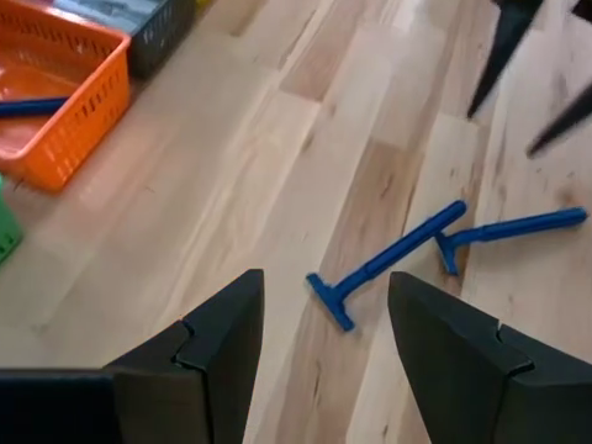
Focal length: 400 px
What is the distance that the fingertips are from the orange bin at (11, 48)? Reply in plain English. The distance separating the orange bin from the fingertips is 0.346 meters.
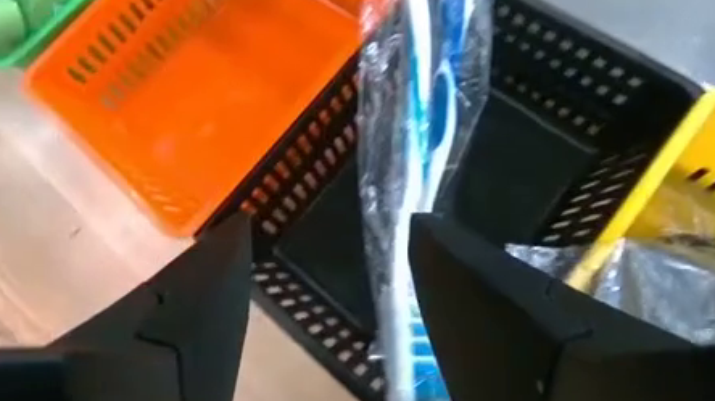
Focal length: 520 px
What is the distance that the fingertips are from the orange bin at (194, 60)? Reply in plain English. The distance separating the orange bin from the fingertips is 0.195 meters.
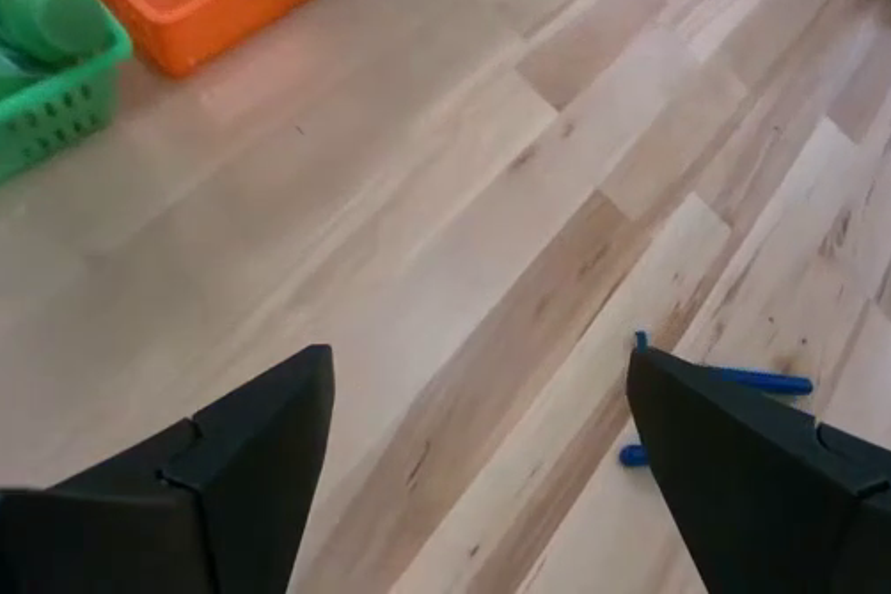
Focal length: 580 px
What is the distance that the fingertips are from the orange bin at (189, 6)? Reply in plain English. The distance separating the orange bin from the fingertips is 0.192 meters.
